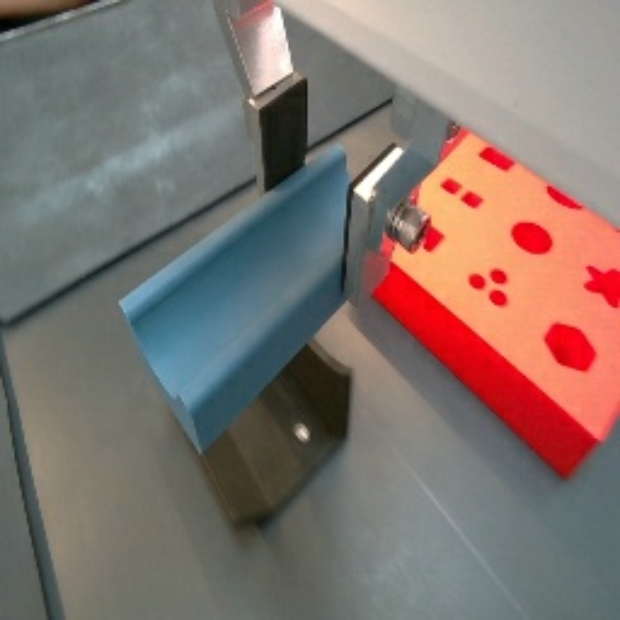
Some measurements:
<question>Could you estimate how far point (289,565) is from the camera?
A. 14 centimetres
B. 52 centimetres
C. 27 centimetres</question>
<answer>C.</answer>
<question>Of point (165,192) and point (349,497), which lies nearer to the camera?
A. point (349,497)
B. point (165,192)</question>
<answer>A.</answer>
<question>Please tell me the depth of point (495,313) as seen from the camera.
A. 16 centimetres
B. 112 centimetres
C. 58 centimetres
D. 31 centimetres</question>
<answer>D.</answer>
